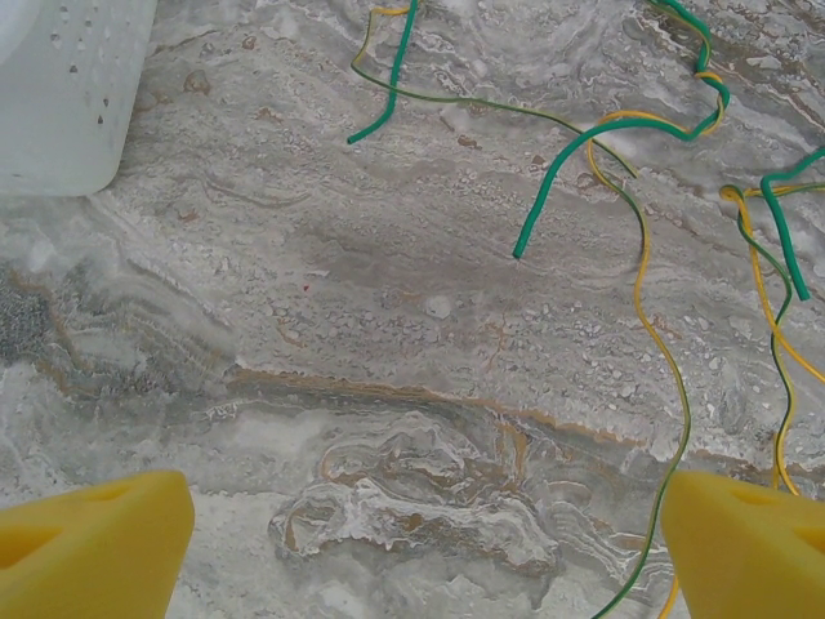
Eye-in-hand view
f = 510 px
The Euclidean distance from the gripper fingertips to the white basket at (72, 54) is 7 inches.
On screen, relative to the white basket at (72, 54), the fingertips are lower.
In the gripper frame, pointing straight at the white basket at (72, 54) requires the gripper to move up.
